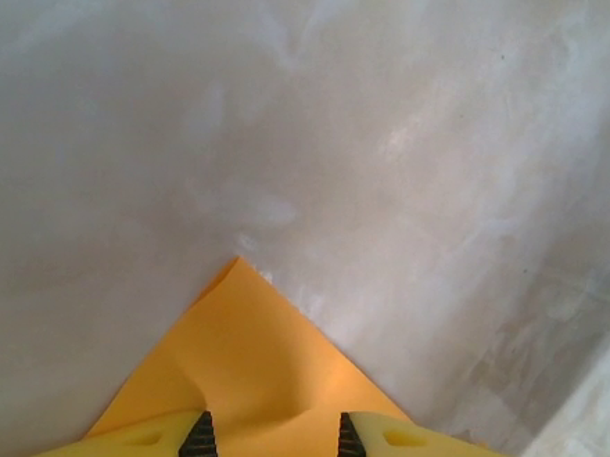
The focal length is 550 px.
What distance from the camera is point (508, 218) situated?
0.418ft

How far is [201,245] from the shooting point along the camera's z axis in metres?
0.081

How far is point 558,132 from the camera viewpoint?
0.424ft

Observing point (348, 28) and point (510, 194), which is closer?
point (348, 28)

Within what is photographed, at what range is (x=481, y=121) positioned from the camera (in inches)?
4.39

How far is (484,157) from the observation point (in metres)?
0.115

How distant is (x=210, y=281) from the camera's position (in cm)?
8.3

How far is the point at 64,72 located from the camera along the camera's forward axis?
0.204 feet

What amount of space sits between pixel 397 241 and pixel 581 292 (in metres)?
0.085

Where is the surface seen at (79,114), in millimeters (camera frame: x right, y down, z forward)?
(-27, -14, 65)

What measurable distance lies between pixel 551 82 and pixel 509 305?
0.177ft

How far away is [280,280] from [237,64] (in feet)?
0.118

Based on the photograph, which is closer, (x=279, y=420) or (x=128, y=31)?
(x=128, y=31)

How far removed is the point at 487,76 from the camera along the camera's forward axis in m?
0.108

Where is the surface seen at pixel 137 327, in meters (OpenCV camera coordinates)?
(-0.024, 0.014, 0.078)

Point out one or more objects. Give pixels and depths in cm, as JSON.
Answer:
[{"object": "paper", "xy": [250, 344], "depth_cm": 9.1}]

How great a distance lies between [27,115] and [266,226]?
39mm

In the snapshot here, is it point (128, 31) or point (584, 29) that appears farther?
point (584, 29)
